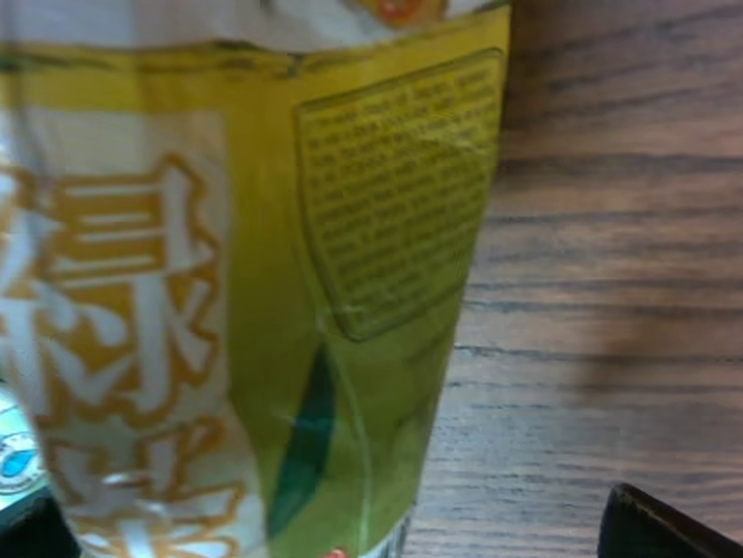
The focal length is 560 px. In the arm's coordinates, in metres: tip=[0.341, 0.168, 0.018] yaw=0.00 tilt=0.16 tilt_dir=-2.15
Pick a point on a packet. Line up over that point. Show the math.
Packet: pixel (210, 162)
Spot straight below the gripper: (336, 515)
Gap right in the picture ~ -0.010 m
Gap up in the picture ~ 0.065 m
Picture right, in the arm's axes = (cos(yaw), sin(yaw)) = (cos(0.00), sin(0.00)) = (1.000, 0.000)
Picture up, in the arm's axes = (-sin(yaw), cos(yaw)) = (0.000, 1.000)
Move = gap right * picture right + gap up * picture up = -0.010 * (1.000, 0.000) + 0.065 * (0.000, 1.000) = (-0.010, 0.065) m
Goal = tip + move = (0.341, 0.168) + (-0.010, 0.065) = (0.331, 0.233) m
Distance to move = sqrt((-0.010)**2 + 0.065**2) = 0.066 m
Already lined up (within 0.02 m)? 0.066 >= 0.02, so no
